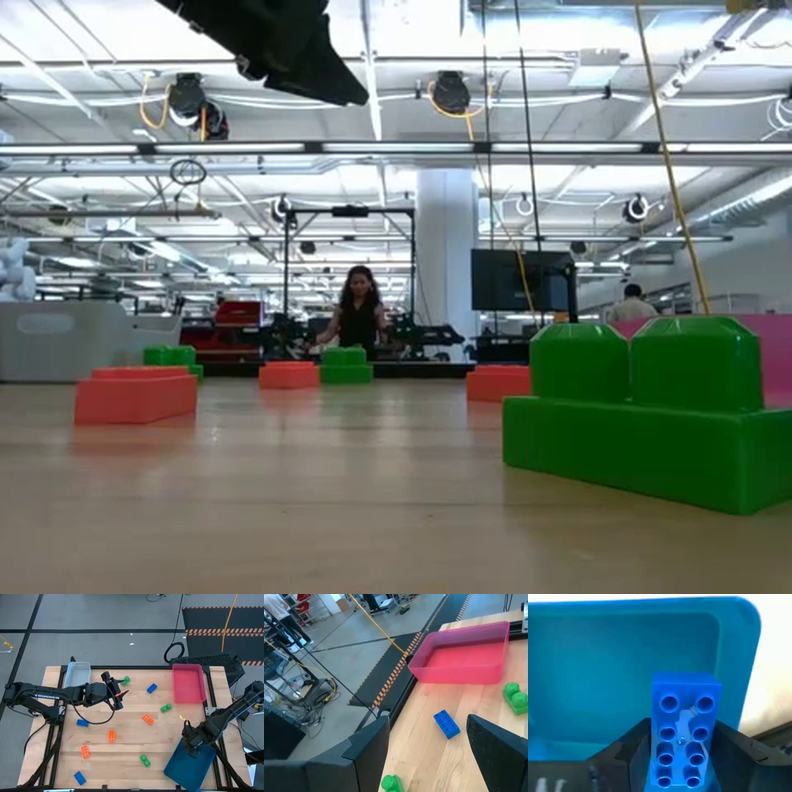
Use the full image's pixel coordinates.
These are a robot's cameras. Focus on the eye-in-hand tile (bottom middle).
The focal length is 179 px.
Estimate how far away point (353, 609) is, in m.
5.689
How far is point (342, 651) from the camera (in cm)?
367.2
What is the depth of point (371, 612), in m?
4.606
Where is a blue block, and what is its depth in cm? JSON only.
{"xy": [446, 725], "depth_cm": 39.0}
